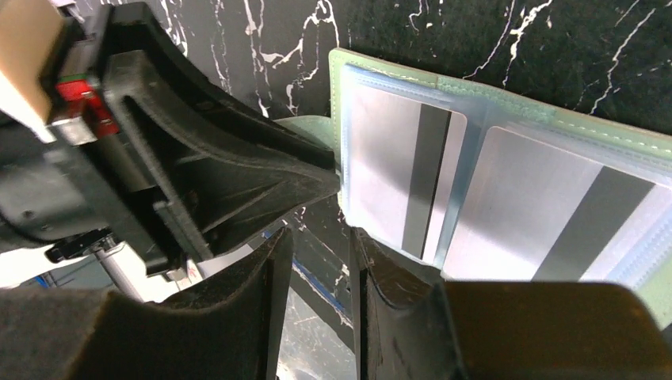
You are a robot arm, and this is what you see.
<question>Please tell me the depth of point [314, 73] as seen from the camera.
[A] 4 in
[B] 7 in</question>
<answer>[B] 7 in</answer>
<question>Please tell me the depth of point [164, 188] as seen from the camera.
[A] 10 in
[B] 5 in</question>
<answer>[B] 5 in</answer>
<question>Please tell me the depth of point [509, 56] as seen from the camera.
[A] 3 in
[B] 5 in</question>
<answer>[B] 5 in</answer>
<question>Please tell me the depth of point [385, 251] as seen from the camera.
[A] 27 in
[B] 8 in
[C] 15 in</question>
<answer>[B] 8 in</answer>
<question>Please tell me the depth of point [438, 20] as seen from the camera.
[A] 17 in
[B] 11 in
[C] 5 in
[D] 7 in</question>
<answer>[C] 5 in</answer>
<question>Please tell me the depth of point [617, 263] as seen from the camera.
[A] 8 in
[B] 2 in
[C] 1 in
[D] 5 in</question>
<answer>[D] 5 in</answer>
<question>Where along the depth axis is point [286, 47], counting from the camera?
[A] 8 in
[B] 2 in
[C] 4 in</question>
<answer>[A] 8 in</answer>
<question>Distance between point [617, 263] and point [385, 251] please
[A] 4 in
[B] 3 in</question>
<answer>[A] 4 in</answer>
